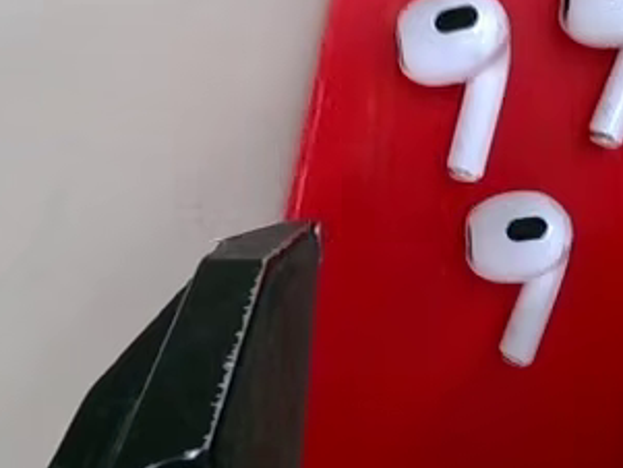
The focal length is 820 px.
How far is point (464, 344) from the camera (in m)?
0.15
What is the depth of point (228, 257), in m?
0.08
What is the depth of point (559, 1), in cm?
13.7
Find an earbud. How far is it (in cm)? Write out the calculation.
Location: (516, 230)
Edges: (519, 191), (519, 365)
Apparent size = 365 - 191 = 174 px
Actual size ≈ 3.1 cm
Distance = focal length × actual size / apparent size = 820 × 3.1 / 174 = 14.6 cm
